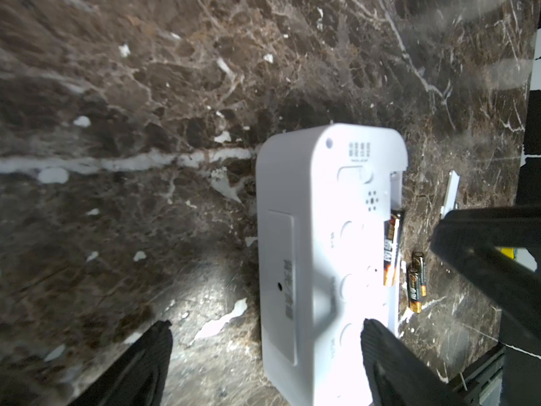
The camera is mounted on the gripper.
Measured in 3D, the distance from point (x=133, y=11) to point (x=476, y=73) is 40.7cm.
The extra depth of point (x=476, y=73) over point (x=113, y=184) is 22.3cm.
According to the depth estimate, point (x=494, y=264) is 10.4cm from the camera.
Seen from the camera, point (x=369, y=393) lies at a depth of 12.5cm.
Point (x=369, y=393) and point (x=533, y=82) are 74.9cm apart.
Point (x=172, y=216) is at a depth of 10.5cm.
